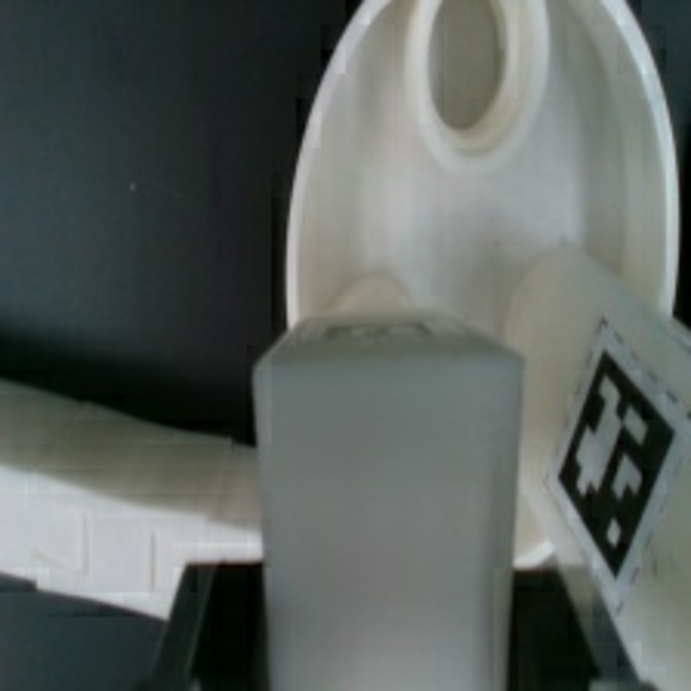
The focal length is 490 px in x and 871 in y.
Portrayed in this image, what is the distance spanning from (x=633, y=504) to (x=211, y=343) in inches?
4.96

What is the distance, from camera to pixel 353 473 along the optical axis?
0.071 m

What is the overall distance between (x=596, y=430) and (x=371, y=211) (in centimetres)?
7.3

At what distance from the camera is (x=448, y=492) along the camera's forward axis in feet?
0.237

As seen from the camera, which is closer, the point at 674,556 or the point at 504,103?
the point at 674,556

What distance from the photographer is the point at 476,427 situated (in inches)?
2.79

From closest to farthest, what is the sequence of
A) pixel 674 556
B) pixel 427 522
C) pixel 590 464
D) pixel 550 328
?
1. pixel 427 522
2. pixel 674 556
3. pixel 590 464
4. pixel 550 328

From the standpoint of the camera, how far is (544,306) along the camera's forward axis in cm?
14.8

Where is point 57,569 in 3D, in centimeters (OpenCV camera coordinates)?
(-8.8, 3.9, 14.7)

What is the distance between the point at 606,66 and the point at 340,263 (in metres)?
0.084

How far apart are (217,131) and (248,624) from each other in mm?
100

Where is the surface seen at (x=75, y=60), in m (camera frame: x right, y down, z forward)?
(-0.084, -0.048, 0.150)

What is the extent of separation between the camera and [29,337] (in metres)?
0.167

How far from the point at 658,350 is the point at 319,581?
0.091 meters

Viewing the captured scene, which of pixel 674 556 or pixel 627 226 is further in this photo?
pixel 627 226

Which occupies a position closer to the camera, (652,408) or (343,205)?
(652,408)

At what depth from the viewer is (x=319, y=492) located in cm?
7.2

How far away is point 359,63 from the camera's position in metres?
0.146

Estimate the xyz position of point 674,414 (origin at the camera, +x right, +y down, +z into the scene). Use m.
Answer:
(0.072, 0.009, 0.108)

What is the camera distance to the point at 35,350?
16.7 cm

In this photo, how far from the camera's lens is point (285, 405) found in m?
0.069

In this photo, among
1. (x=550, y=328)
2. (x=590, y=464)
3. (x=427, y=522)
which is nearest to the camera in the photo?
(x=427, y=522)
